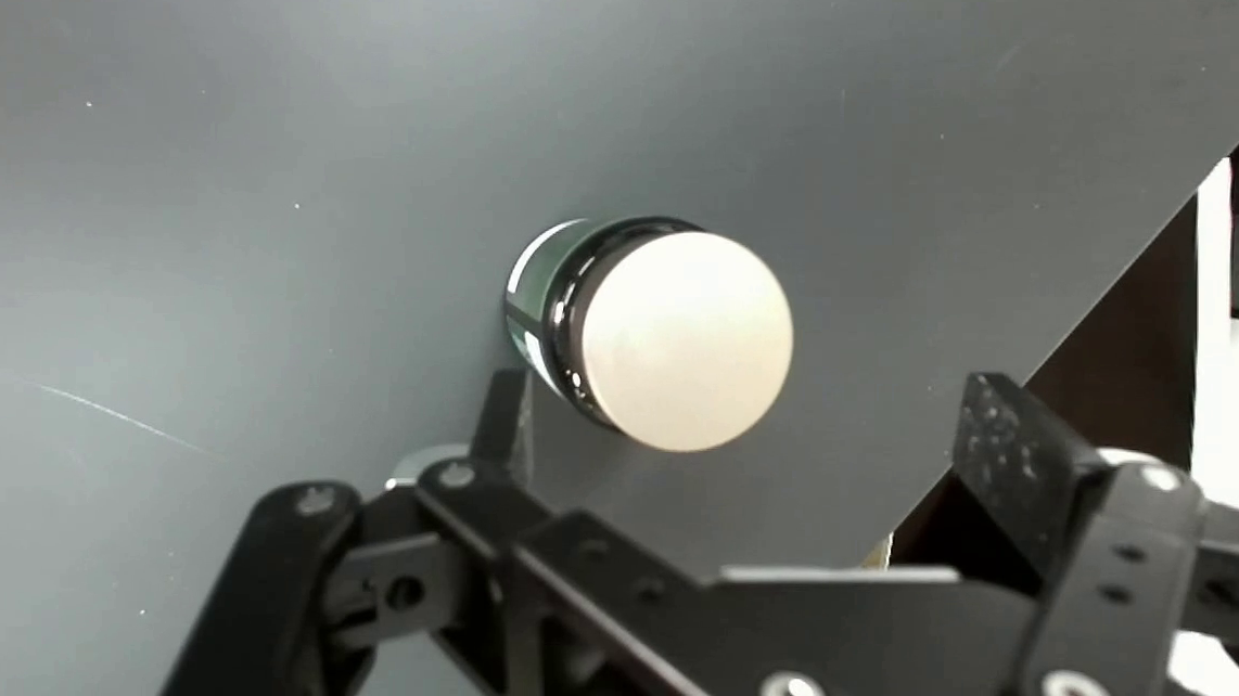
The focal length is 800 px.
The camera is 298 mm above the tabletop.
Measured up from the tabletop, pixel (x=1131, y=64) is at 0 mm.
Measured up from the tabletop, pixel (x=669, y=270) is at 117 mm.
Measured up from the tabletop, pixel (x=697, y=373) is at 118 mm.
